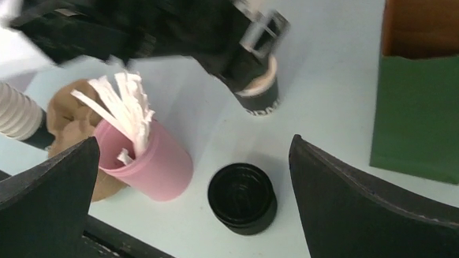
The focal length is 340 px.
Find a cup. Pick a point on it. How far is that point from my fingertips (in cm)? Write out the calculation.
Where the fingertips would meet: pixel (192, 146), depth: about 14.9 cm
Cup: pixel (159, 172), depth: about 51.5 cm
Ahead = object depth - fingertip depth = 51.5 - 14.9 = 36.6 cm
Right of the fingertips: about -5.4 cm
Down from the fingertips: about 8.1 cm
Straight-line distance = sqrt(ahead^2 + right^2 + down^2) = sqrt(36.6^2 + (-5.4)^2 + 8.1^2) = 37.9 cm
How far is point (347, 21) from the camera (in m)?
0.640
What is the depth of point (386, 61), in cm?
29.3
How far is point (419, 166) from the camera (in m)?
0.440
